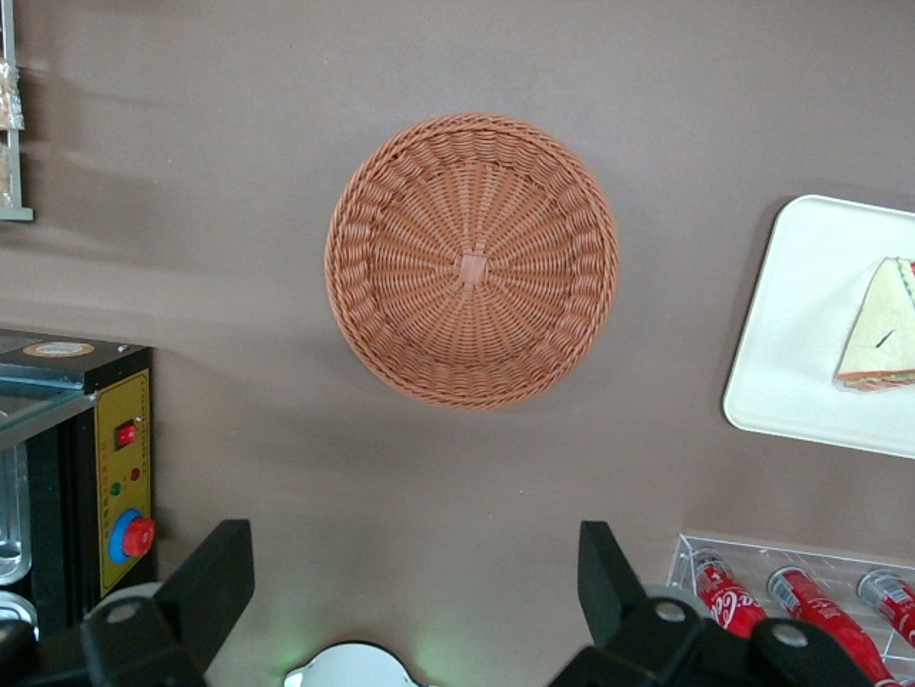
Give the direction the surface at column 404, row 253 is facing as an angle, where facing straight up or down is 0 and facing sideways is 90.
1°
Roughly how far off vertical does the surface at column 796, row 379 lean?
89°
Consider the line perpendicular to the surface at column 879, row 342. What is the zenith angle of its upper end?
76°
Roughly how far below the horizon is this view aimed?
78°
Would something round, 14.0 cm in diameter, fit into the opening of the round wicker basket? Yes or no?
yes
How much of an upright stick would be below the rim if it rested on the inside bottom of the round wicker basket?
4.4 cm
